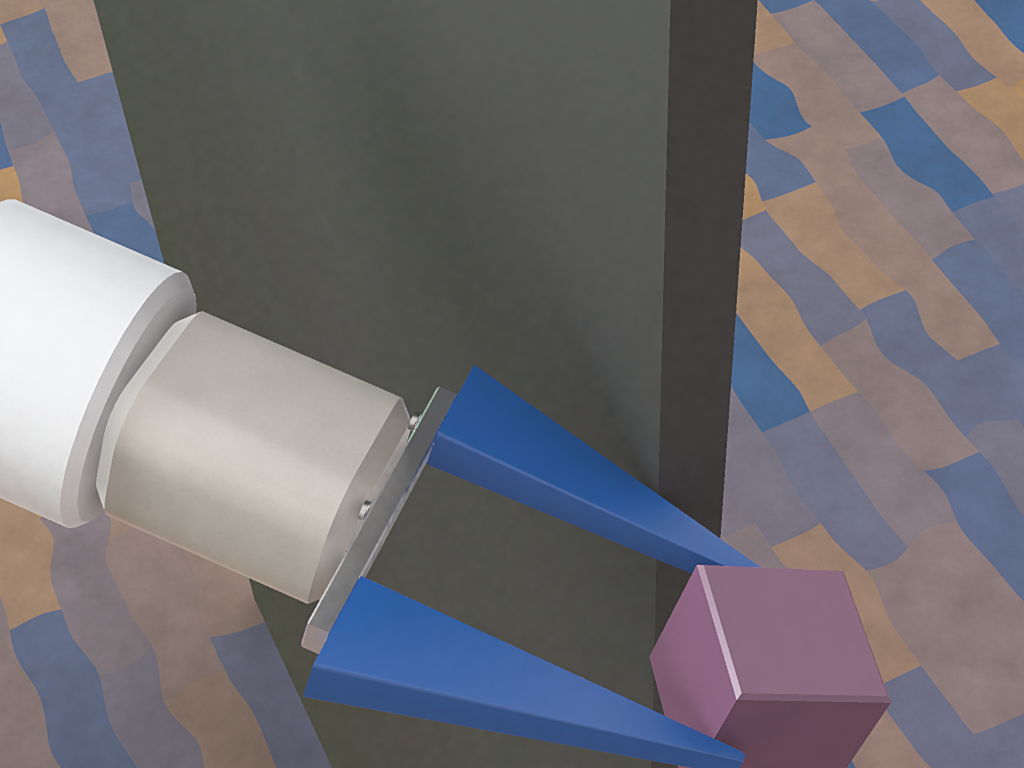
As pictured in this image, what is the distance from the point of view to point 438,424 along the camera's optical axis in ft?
1.597

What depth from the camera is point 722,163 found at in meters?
0.410

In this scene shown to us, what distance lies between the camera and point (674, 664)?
0.465 m

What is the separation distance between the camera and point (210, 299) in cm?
125.7

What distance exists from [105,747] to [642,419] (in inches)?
52.59

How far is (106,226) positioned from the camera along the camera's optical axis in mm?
2145

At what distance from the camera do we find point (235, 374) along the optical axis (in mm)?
455

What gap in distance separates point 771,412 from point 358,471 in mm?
1515

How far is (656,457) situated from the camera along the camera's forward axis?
482 mm

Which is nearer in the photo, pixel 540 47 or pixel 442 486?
pixel 540 47

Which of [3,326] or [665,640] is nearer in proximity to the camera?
[3,326]

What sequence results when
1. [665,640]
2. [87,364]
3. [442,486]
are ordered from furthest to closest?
1. [442,486]
2. [665,640]
3. [87,364]

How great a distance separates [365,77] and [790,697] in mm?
282

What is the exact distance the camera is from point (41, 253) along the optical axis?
1.471 ft

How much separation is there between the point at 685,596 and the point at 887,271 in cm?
163.7

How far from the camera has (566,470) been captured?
0.486 m

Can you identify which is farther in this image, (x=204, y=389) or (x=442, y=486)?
(x=442, y=486)

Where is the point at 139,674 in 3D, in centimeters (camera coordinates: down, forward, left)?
(27.1, 176.2, 34.8)

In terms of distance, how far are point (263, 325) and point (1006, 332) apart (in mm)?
1131

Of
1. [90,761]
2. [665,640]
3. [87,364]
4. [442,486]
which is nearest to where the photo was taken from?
[87,364]

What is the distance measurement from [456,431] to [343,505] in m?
0.053

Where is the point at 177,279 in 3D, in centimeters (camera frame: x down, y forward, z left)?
(-2.6, 46.2, 8.2)

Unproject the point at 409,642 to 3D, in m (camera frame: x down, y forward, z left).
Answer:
(0.059, 0.432, 0.023)
